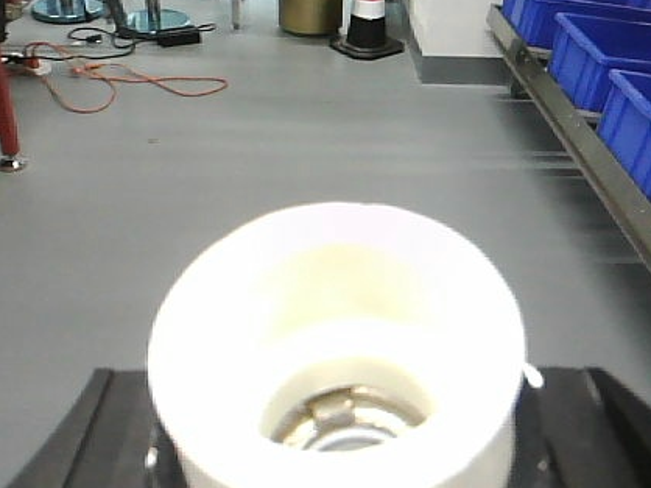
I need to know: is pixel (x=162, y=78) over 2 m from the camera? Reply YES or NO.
YES.

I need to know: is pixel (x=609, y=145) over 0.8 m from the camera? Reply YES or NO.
YES.

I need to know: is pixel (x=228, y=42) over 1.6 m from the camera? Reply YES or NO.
YES.

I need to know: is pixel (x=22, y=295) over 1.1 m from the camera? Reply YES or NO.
YES.

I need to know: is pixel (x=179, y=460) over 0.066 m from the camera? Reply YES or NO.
YES.

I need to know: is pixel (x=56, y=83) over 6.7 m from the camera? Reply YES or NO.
NO.

